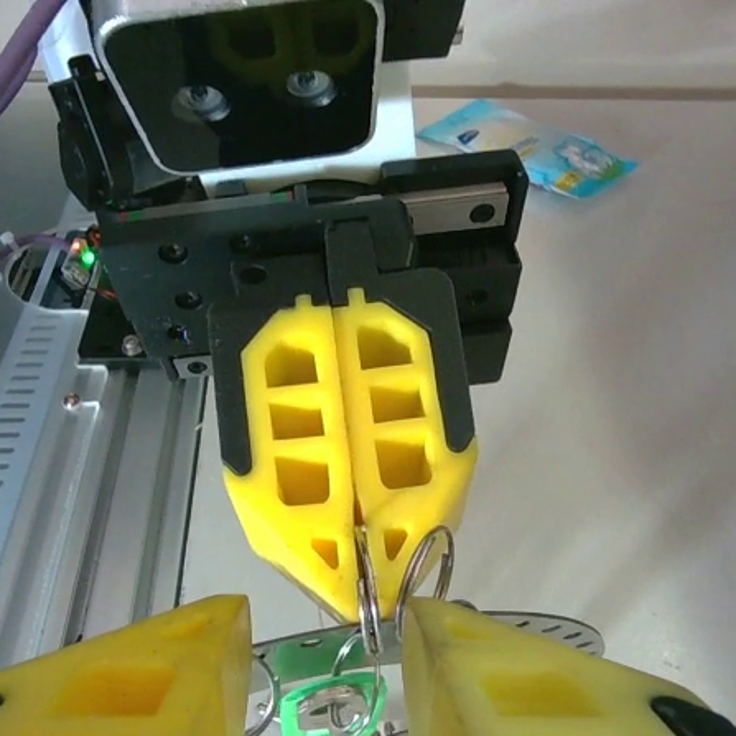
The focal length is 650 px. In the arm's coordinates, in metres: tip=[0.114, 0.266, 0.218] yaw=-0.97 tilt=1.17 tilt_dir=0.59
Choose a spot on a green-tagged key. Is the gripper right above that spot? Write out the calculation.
Green-tagged key: pixel (328, 717)
Going straight down, the gripper lands at: (322, 706)
Gap right in the picture ~ 0.002 m
Gap up in the picture ~ -0.001 m
Picture right, in the arm's axes = (cos(yaw), sin(yaw)) = (cos(-0.97), sin(-0.97)) = (0.565, -0.825)
Picture up, in the arm's axes = (-sin(yaw), cos(yaw)) = (0.825, 0.565)
Move = gap right * picture right + gap up * picture up = 0.002 * (0.565, -0.825) + (-0.001) * (0.825, 0.565) = (0.000, -0.002) m
Target = tip + move = (0.114, 0.266) + (0.000, -0.002) = (0.114, 0.264) m
Length of the move = sqrt(0.000**2 + (-0.002)**2) = 0.002 m
Lined up (within 0.02 m)? 0.002 < 0.02, so yes
